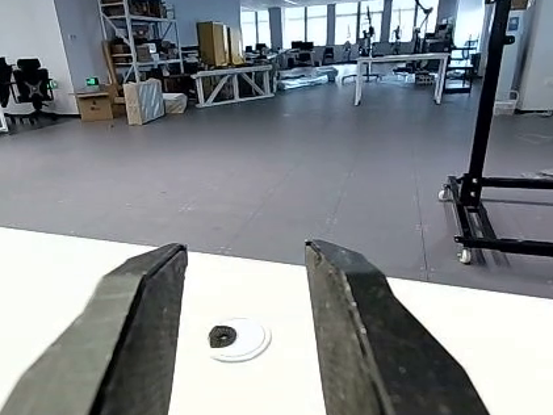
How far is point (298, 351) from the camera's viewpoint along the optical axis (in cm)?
31.7

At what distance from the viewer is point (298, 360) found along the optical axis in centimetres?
30.7

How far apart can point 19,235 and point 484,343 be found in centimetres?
56.9

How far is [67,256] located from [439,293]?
1.377 feet

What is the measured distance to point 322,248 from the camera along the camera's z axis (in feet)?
0.29

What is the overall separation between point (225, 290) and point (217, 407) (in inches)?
5.61

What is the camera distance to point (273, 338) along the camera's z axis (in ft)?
1.08

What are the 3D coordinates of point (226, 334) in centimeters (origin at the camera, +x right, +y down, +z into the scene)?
(-4.3, 11.0, 33.5)

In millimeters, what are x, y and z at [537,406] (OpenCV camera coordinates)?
(167, 129, 268)

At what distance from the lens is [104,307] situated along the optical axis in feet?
0.21

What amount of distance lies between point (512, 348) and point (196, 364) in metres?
0.24

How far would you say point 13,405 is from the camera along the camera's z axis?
51mm

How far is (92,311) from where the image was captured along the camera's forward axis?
0.204ft

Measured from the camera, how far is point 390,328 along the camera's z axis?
2.53 inches

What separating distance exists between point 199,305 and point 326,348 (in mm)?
316

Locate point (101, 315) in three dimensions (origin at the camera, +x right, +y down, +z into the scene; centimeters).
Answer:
(-2.9, 1.8, 6.2)

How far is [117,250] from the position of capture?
0.48 metres
